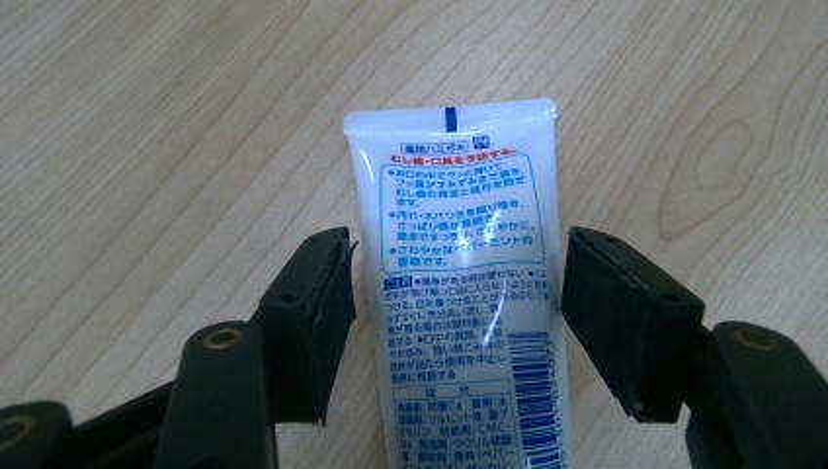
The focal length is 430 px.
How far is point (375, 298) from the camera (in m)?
0.12
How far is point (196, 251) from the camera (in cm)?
12.7
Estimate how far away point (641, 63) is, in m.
0.13
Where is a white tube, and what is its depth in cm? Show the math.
Pixel: (455, 172)
Edges: (370, 293), (559, 283)
Apparent size = √((559 − 370)² + (293 − 283)²) = 189 px
Physical size ≈ 4.9 cm
Depth = focal length × physical size ÷ apparent size = 430 × 4.9 ÷ 189 = 11.1 cm
